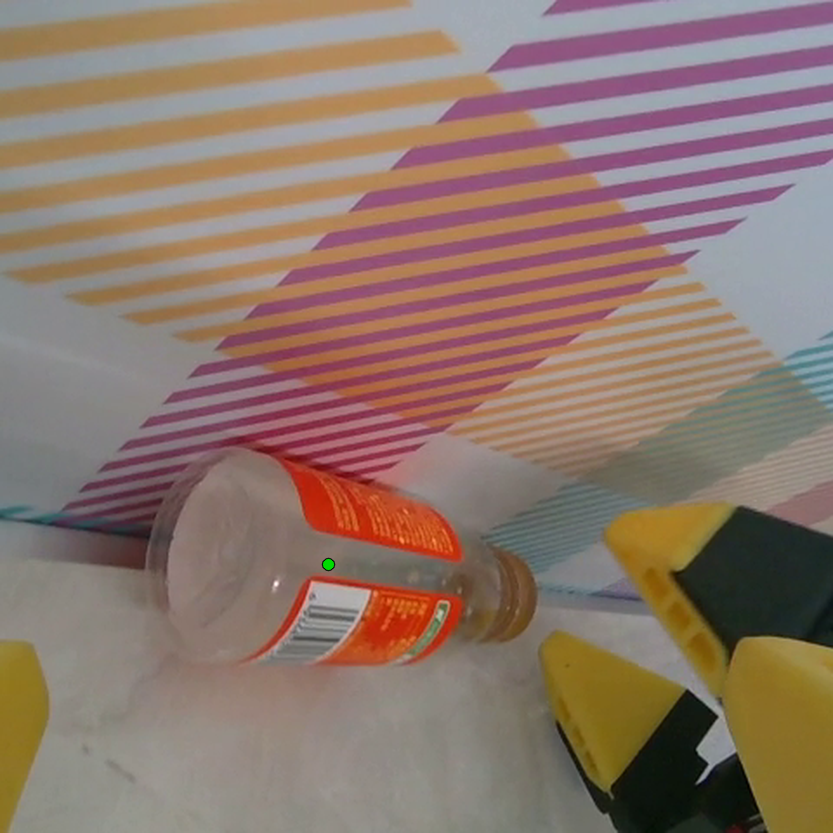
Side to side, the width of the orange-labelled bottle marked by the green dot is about 2.2 inches.
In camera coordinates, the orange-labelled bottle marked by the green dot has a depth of 7.0 inches.
